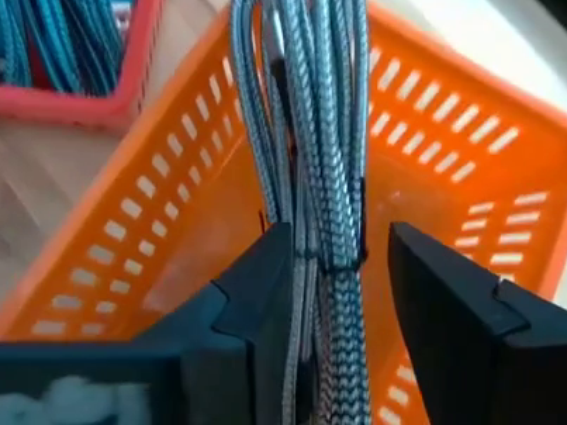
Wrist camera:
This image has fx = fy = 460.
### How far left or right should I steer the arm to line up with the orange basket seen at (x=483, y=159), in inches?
I'd say 1.9 inches to the right.

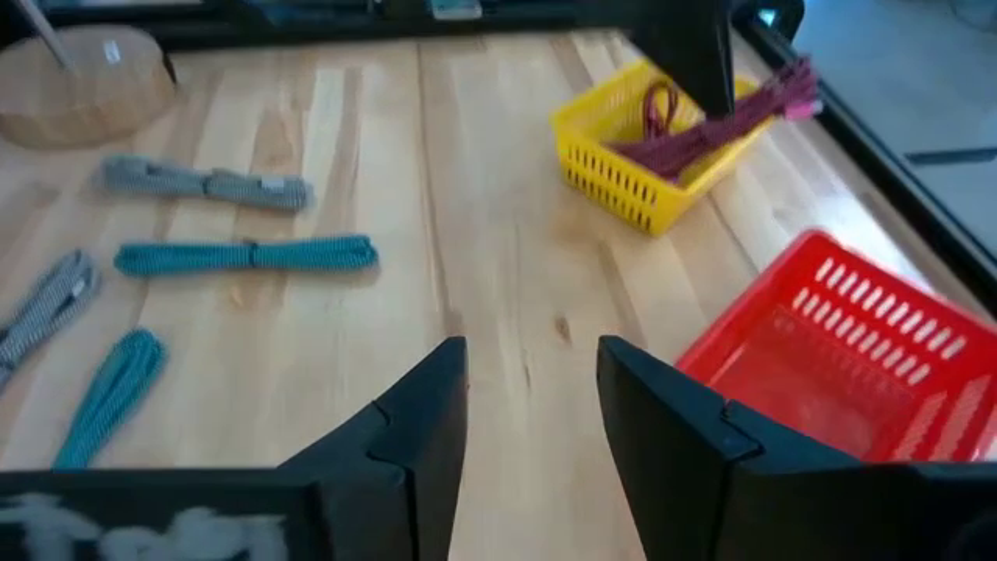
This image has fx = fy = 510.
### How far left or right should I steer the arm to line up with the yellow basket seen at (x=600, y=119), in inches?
I'd say 2.7 inches to the right.

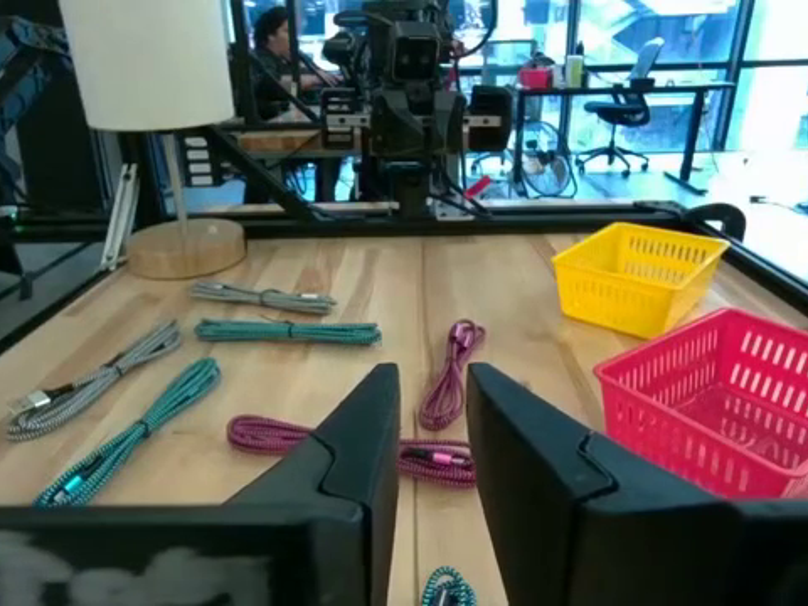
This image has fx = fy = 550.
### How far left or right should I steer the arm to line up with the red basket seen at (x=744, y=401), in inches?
I'd say 9.1 inches to the right.

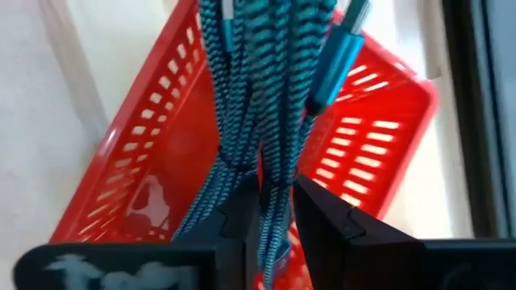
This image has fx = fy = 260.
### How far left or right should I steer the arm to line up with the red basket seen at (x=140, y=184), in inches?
I'd say 2.8 inches to the left.

